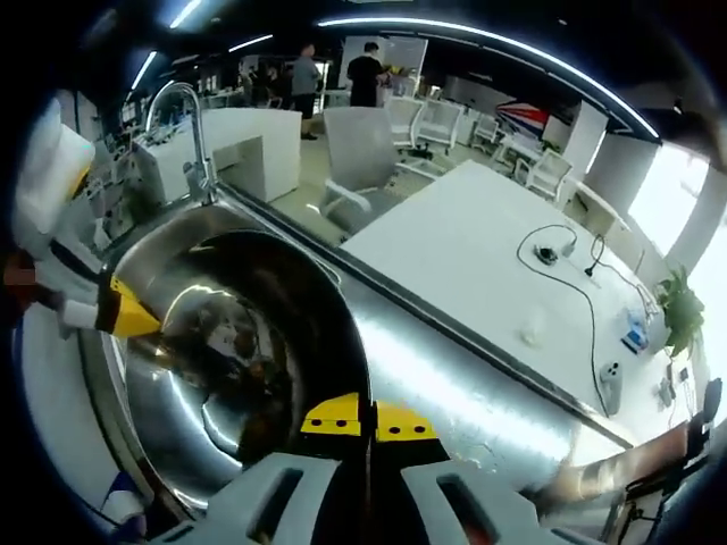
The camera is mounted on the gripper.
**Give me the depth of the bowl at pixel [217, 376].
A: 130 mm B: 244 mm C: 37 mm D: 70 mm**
A

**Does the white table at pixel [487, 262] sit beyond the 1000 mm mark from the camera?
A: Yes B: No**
B

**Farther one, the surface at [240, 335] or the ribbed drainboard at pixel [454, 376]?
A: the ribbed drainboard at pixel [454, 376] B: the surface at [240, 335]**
A

